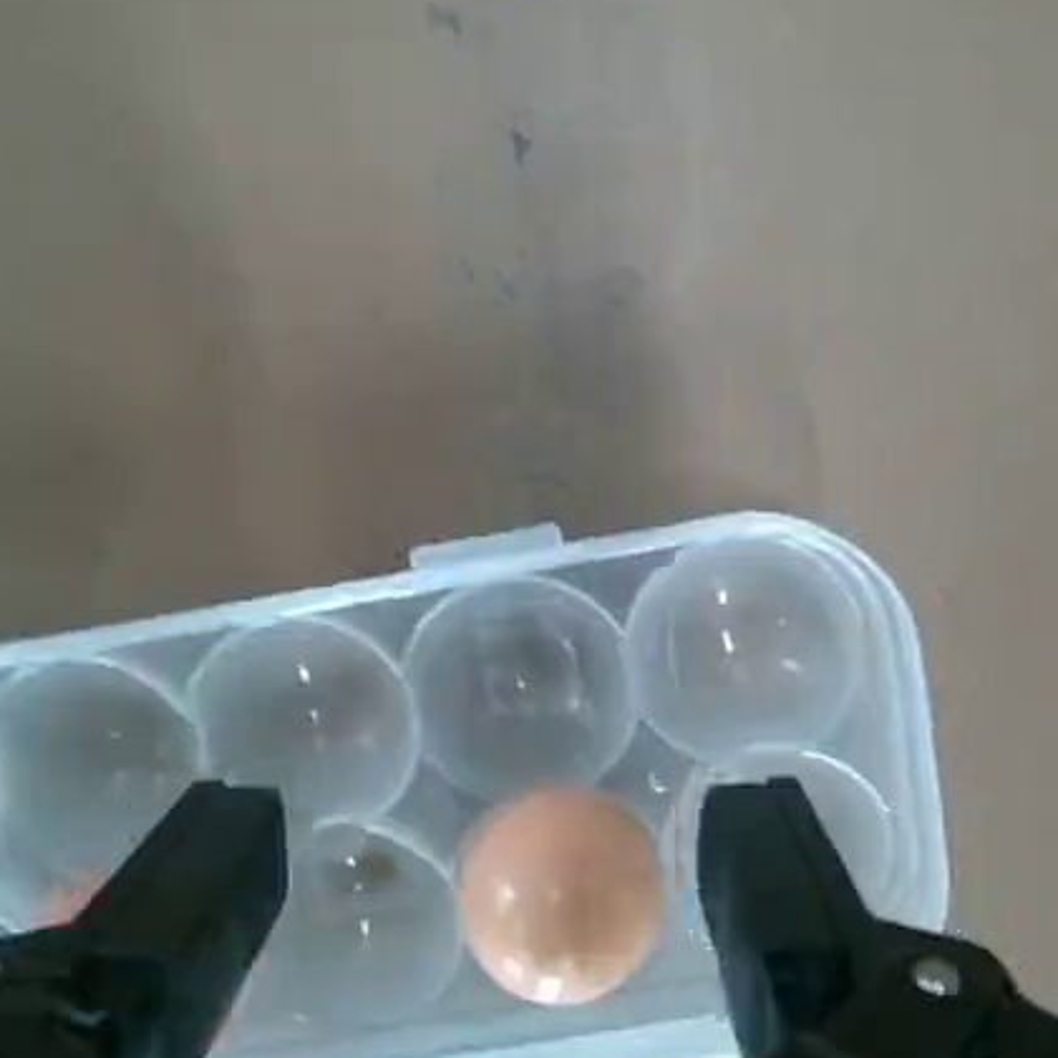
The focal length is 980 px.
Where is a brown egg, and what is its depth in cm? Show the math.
Position in the image: (563, 895)
Opposite edges: (563, 787), (563, 1003)
Apparent size = 1003 − 787 = 216 px
Actual size ≈ 4.2 cm
Depth = focal length × actual size ÷ apparent size = 980 × 4.2 ÷ 216 = 19.1 cm
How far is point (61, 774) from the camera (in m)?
0.217
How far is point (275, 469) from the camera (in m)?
0.227
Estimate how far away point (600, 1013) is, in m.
0.217
